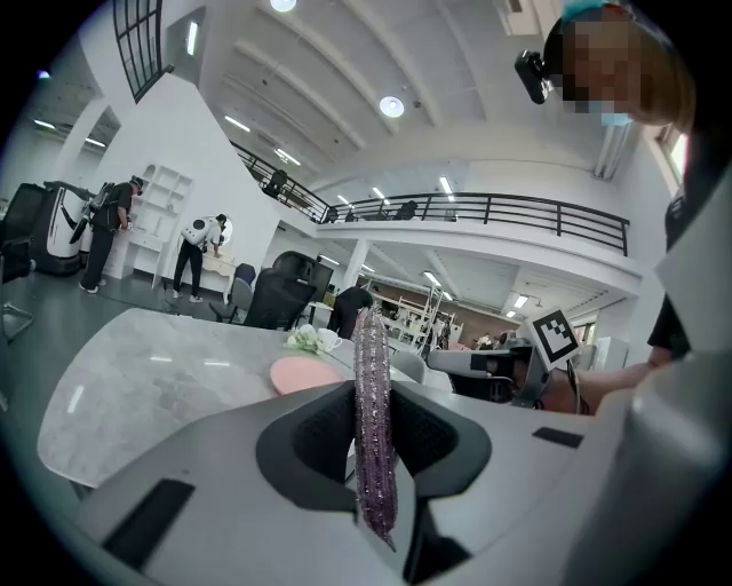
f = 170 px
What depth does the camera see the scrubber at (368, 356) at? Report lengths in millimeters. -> 96 millimeters
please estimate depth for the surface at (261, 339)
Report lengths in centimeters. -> 65.1 centimeters
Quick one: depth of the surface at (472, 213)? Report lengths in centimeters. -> 270.4 centimeters
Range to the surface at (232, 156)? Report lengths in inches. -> 88.1 inches
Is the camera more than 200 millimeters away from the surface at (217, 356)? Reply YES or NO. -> YES
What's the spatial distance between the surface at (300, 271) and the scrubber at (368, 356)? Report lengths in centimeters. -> 108.1 centimeters
